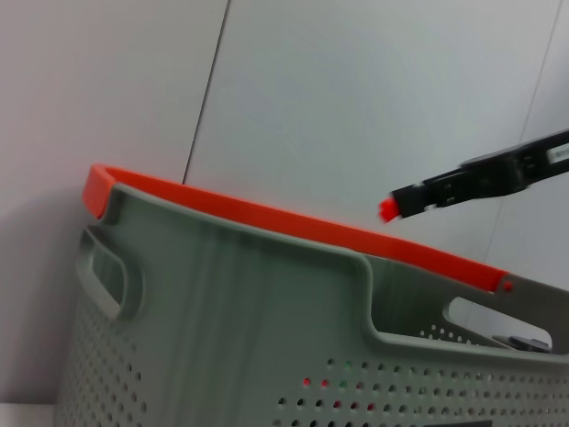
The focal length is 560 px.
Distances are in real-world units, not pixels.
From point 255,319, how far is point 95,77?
0.286 meters

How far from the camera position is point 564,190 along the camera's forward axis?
2.437ft

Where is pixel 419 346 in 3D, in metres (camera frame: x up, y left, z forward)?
(-0.066, -0.067, 0.280)

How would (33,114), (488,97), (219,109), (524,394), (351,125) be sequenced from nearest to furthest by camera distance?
(524,394) < (33,114) < (219,109) < (351,125) < (488,97)

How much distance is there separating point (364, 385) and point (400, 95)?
38.0cm

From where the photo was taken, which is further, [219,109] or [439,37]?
[439,37]

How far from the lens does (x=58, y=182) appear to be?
443mm

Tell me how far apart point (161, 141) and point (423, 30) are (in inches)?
11.71

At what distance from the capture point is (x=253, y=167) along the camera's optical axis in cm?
52.0

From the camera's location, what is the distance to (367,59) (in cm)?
55.6

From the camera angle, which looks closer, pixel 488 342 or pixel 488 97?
pixel 488 342

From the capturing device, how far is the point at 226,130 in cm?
50.0

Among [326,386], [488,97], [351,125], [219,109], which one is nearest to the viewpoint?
[326,386]

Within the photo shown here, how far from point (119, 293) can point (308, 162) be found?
10.20 inches

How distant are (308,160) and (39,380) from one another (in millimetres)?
308

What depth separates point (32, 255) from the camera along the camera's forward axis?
0.444 m

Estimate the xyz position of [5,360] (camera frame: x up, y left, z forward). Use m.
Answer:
(-0.118, 0.223, 0.448)

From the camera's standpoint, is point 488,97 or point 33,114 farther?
point 488,97

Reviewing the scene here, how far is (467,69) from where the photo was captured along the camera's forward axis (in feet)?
2.037

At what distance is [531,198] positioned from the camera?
28.11 inches

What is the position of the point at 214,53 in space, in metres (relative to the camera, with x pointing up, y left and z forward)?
(0.138, 0.060, 0.483)

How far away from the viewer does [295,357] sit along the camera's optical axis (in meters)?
0.255

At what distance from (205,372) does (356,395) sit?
0.260ft
